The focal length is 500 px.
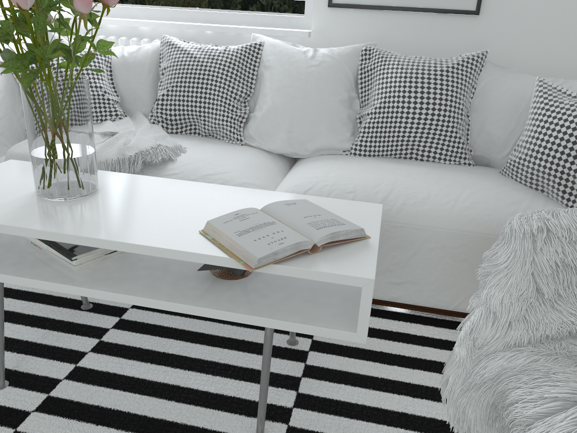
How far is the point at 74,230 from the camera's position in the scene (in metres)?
1.16

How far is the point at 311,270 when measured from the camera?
1041mm

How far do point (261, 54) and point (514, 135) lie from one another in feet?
3.76

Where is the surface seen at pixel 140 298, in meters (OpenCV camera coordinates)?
(-0.34, 0.19, 1.16)

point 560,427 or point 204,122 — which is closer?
point 560,427

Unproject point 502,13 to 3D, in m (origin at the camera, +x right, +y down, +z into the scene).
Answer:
(1.00, -0.95, 2.34)

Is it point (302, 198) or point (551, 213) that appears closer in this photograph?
point (551, 213)

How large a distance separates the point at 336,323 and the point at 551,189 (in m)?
1.11

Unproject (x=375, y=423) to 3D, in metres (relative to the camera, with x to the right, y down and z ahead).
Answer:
(0.23, 0.55, 1.34)

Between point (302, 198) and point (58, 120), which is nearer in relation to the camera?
point (58, 120)

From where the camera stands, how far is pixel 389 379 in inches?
59.1

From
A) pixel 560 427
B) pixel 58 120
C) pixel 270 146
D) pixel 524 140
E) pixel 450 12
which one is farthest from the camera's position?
pixel 450 12

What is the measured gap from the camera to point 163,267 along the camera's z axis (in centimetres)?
130

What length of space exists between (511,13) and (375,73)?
2.53ft

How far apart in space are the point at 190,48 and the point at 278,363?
150cm

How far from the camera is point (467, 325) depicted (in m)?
0.98

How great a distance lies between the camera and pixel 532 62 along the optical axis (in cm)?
239

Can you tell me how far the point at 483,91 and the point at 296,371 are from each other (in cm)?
137

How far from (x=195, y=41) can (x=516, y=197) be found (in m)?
1.78

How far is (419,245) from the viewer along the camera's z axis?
1705mm

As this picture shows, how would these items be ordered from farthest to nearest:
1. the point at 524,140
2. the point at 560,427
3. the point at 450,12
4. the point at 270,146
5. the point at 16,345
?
the point at 450,12
the point at 270,146
the point at 524,140
the point at 16,345
the point at 560,427

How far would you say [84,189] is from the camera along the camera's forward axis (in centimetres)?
133

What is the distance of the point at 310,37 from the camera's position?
2563 millimetres
